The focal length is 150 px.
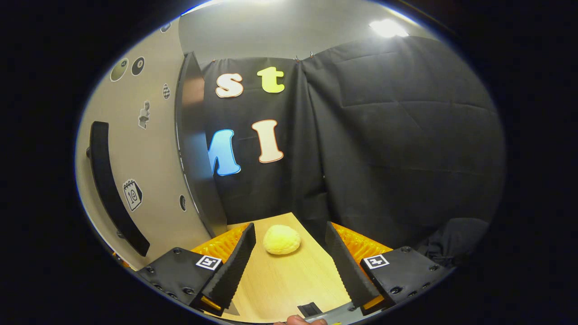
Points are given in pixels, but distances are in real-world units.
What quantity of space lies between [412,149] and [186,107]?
0.89 meters

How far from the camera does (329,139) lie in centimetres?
85.7

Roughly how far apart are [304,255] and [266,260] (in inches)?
7.17

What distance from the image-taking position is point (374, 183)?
26.38 inches

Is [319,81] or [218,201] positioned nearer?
[218,201]

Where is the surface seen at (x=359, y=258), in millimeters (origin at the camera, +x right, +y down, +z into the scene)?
(49, 75, 73)

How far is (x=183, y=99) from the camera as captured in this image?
282mm

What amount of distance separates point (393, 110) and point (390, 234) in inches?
29.49

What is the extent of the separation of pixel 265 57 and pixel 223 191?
121.3 cm

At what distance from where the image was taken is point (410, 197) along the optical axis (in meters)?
0.51

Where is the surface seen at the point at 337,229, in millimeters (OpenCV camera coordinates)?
(47, 72, 125)

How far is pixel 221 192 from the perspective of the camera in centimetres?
83.0

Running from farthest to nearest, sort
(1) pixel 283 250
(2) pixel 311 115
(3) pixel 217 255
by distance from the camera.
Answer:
(2) pixel 311 115
(1) pixel 283 250
(3) pixel 217 255

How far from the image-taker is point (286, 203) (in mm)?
1053

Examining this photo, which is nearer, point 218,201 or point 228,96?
point 218,201

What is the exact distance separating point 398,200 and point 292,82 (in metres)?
1.14

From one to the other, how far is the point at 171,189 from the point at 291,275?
571 mm

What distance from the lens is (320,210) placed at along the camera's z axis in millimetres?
1034

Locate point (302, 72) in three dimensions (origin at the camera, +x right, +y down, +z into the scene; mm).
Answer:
(105, -852, 927)

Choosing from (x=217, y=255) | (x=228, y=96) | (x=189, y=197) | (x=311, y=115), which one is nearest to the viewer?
(x=217, y=255)

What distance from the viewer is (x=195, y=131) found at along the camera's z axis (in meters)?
0.42

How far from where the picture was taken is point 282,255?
57.0 centimetres

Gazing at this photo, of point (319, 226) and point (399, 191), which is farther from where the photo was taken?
point (319, 226)
